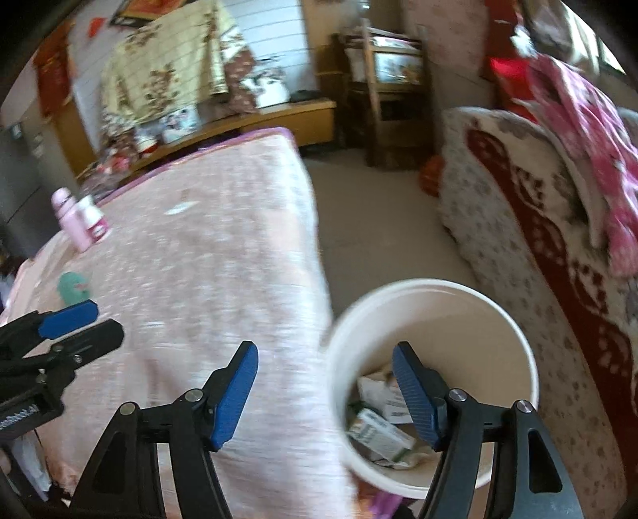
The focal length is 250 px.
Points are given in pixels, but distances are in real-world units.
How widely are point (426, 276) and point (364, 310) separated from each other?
565 millimetres

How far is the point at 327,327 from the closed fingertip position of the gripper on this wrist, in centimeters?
9.1

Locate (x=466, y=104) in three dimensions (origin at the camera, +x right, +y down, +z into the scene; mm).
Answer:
(823, -1011, 932)

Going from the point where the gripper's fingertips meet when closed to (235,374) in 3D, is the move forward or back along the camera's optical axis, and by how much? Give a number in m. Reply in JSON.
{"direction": "back", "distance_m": 0.040}

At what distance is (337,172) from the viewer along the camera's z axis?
1315 mm

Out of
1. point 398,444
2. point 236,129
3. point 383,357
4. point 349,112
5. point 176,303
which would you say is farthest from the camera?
point 349,112

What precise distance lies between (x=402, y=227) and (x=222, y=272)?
2.758 ft

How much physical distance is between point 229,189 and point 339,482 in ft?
1.36

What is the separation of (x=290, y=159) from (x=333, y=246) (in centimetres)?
48.7

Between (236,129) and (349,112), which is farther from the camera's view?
(349,112)

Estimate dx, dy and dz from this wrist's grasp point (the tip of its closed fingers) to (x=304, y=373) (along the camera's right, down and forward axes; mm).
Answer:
(-13, 28, 39)

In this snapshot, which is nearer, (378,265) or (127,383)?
(127,383)

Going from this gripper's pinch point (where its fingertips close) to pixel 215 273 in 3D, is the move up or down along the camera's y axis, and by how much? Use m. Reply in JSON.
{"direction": "up", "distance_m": 0.047}

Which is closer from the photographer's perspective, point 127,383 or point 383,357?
point 127,383

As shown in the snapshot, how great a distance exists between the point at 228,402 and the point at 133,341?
20.4cm

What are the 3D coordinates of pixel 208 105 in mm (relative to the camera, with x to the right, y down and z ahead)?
(-740, -1171, 1176)

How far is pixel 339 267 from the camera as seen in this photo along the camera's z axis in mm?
851

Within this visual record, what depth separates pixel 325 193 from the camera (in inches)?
46.42

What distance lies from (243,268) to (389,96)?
4.277ft

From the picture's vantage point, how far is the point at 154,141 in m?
1.14

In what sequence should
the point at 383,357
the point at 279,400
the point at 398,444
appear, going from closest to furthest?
the point at 279,400 < the point at 398,444 < the point at 383,357

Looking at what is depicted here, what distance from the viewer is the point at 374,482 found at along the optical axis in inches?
6.34

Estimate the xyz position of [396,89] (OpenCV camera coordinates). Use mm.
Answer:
(401, -1030, 958)

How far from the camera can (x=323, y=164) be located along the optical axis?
1.41 meters

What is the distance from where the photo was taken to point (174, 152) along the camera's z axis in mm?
1170

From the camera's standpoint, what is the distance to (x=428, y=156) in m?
1.18

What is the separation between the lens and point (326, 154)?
151.0cm
